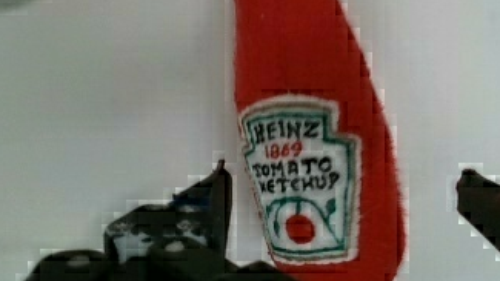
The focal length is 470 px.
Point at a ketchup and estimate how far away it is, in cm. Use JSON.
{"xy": [302, 108], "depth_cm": 17.5}
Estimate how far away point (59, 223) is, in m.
0.221
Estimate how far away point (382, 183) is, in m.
0.178
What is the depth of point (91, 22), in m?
0.219
